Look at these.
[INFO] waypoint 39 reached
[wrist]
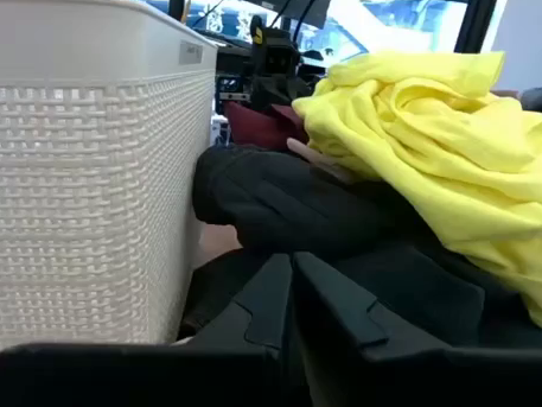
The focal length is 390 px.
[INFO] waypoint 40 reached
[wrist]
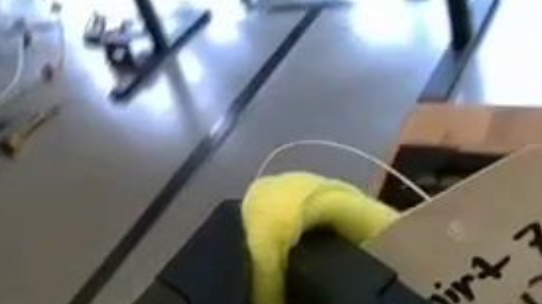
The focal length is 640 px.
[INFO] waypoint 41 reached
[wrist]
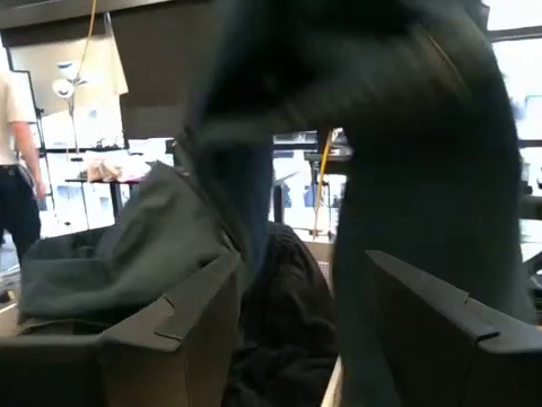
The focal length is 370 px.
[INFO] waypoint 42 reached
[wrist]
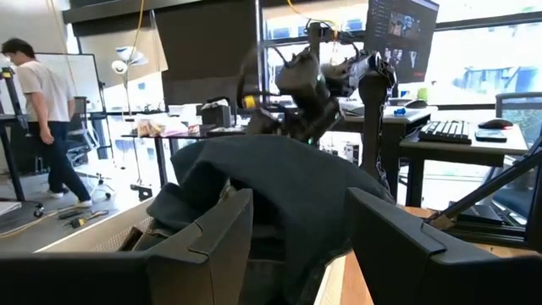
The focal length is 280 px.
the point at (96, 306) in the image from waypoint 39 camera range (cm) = 16
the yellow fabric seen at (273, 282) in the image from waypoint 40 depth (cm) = 9
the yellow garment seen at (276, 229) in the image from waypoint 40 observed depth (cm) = 9
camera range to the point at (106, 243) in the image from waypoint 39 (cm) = 15
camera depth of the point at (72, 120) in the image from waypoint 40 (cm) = 267
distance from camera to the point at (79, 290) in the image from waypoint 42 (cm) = 4
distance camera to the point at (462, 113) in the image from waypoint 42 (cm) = 298
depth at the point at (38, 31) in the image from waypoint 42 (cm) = 351
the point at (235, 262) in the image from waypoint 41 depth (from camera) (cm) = 10
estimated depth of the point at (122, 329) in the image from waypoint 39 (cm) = 17
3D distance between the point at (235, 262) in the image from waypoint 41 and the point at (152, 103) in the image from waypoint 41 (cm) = 388
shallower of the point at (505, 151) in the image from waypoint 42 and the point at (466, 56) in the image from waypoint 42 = point at (505, 151) in the image from waypoint 42
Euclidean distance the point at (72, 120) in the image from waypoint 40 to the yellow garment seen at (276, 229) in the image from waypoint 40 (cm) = 273
